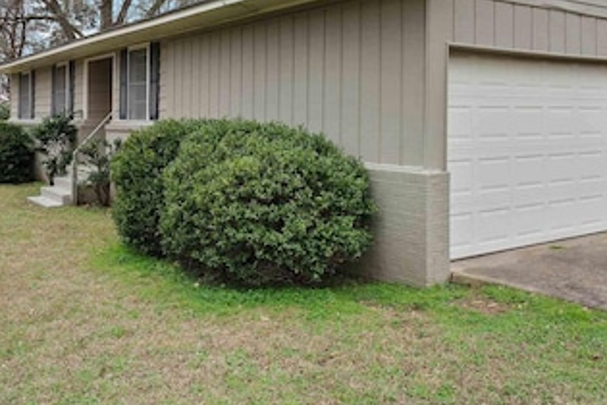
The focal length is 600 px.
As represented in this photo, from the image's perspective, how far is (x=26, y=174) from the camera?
1362cm

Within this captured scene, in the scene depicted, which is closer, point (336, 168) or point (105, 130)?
point (336, 168)

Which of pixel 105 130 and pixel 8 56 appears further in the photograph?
pixel 8 56

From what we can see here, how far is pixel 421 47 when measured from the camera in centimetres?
502

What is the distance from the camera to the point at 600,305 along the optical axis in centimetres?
454

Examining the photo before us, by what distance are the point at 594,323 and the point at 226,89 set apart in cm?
514

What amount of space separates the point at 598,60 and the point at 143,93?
6.91 metres

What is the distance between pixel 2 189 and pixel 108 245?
21.2 ft

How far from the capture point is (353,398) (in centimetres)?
329

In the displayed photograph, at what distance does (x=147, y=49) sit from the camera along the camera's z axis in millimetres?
9817

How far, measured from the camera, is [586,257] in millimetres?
5884

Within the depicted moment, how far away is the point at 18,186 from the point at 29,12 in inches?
562

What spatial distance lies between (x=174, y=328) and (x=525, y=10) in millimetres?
4381

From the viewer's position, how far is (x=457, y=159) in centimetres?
558

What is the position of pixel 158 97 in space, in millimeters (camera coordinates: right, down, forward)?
(-2313, -1701, 9531)

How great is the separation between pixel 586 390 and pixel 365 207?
2442mm

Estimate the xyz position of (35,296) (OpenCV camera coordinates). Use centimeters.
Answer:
(-225, 76, 521)

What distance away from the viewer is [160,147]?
21.1ft

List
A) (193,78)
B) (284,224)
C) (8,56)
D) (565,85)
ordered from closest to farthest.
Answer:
(284,224), (565,85), (193,78), (8,56)

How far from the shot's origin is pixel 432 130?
5061 millimetres

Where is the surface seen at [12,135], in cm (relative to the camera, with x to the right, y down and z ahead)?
(-643, -150, 1327)

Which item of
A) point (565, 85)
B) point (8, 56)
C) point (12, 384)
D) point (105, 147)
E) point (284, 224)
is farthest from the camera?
point (8, 56)

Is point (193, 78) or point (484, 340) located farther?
point (193, 78)
